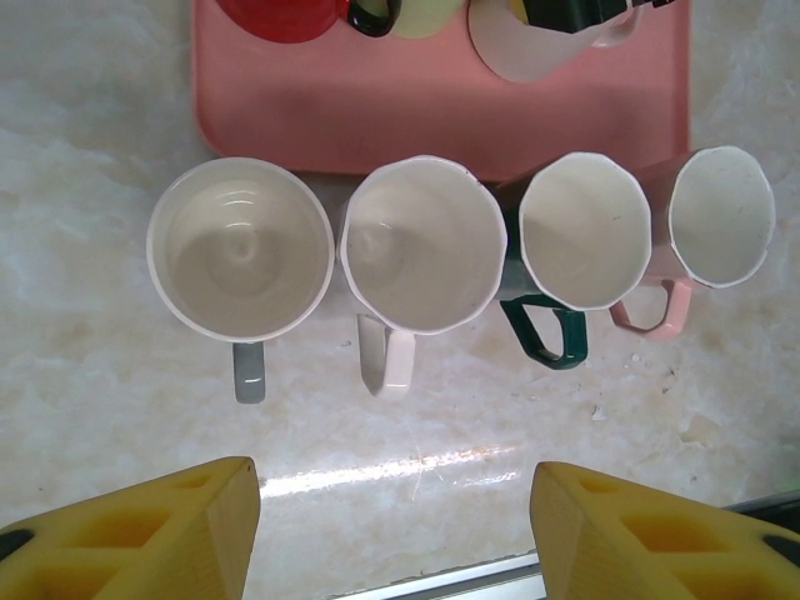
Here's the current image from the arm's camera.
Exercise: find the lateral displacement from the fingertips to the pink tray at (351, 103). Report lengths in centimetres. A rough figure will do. Centering the tool tip on the pink tray calls for a sideways translation of 3 centimeters to the left.
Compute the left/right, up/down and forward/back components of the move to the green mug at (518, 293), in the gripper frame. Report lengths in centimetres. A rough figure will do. In the end effector's frame, the offset from the fingertips to the green mug at (518, 293) is 7 centimeters to the right, 4 centimeters down and 18 centimeters forward.
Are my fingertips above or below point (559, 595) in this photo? The fingertips appear above point (559, 595) in the photo.
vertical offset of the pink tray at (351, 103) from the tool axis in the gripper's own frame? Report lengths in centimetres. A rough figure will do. The up/down offset of the pink tray at (351, 103) from the tool axis, in gripper coordinates, is 5 centimeters up.
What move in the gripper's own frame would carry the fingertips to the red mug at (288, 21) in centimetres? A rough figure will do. Getting the fingertips onto the red mug at (288, 21) requires moving 6 centimeters to the left, 10 centimeters up and 27 centimeters forward.
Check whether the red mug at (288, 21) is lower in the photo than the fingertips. No.
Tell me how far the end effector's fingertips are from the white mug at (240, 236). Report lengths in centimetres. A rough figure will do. The white mug at (240, 236) lies roughly 24 centimeters from the fingertips.
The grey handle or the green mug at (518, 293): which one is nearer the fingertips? Weighing the grey handle against the green mug at (518, 293), the one closer to the hand is the grey handle.
